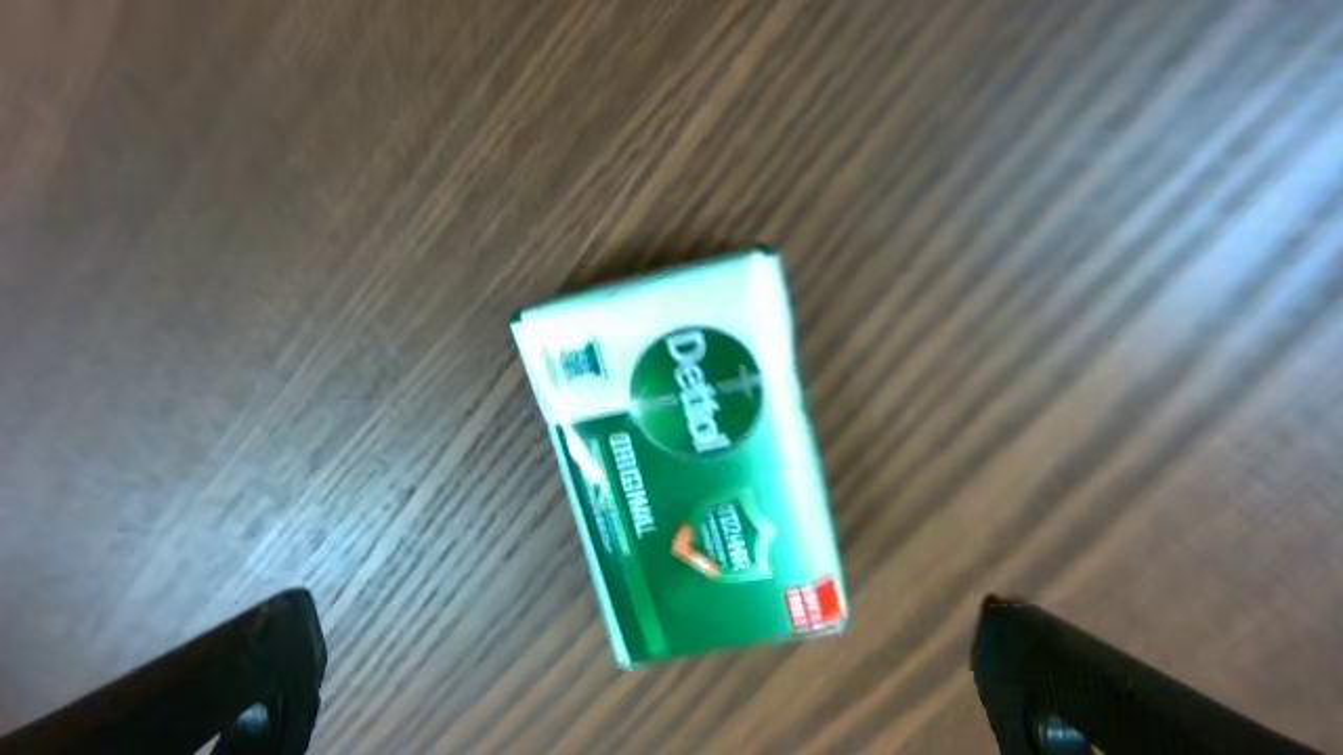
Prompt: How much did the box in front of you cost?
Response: I can't tell its price from this photo.

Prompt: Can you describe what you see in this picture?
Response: A small green and white Dettol box lies on a dark brown wood-grain surface, with the two dark tips of my gripper showing at the bottom corners.

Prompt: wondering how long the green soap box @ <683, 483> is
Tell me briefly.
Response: The length of the green soap box @ <683, 483> is about 8.5 cm.

